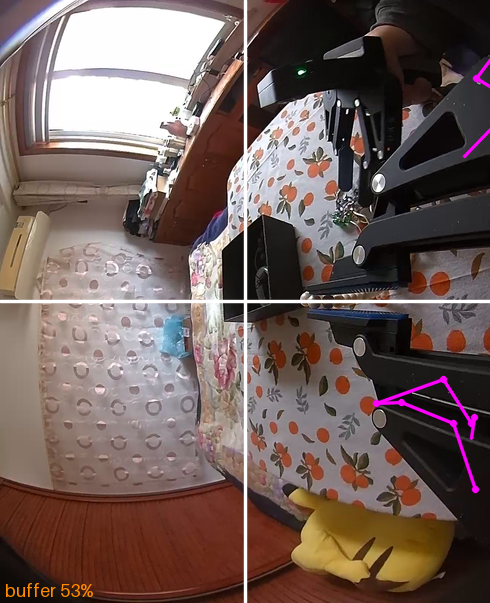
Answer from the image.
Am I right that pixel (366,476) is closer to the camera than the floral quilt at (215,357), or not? Yes
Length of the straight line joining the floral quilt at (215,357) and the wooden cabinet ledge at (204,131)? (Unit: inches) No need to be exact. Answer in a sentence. The distance separating the floral quilt at (215,357) and the wooden cabinet ledge at (204,131) is roughly 54 inches.
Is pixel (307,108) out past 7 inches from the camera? Yes
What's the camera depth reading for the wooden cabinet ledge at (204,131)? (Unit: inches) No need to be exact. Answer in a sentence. From where the picture was taken, the wooden cabinet ledge at (204,131) is about 45 inches away.
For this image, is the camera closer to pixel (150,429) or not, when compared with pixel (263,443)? No
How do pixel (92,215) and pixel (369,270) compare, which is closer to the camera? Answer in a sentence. Weighing pixel (92,215) against pixel (369,270) for camera distance, the nearer is pixel (369,270).
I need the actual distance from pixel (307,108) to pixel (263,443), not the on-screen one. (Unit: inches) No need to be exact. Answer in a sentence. The straight-line distance between pixel (307,108) and pixel (263,443) is 24 inches.
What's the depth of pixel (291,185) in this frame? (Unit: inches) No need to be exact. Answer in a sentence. Pixel (291,185) lies at roughly 13 inches from the camera.
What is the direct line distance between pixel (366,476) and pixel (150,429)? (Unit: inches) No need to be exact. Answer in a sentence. The real-world distance between pixel (366,476) and pixel (150,429) is approximately 79 inches.
